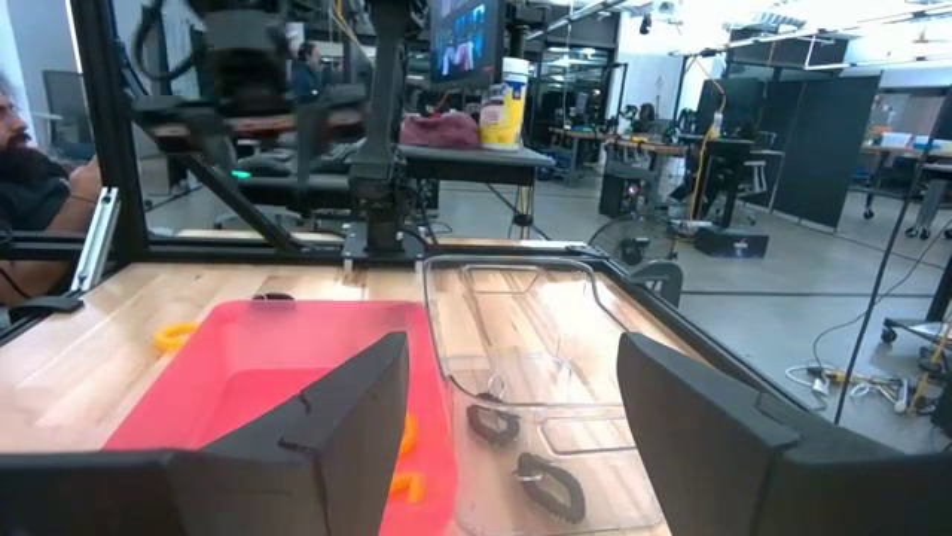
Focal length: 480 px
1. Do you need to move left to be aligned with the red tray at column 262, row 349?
yes
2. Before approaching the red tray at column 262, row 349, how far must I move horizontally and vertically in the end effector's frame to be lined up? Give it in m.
left 0.204, down 0.168
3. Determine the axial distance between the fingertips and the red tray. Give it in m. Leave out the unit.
0.293
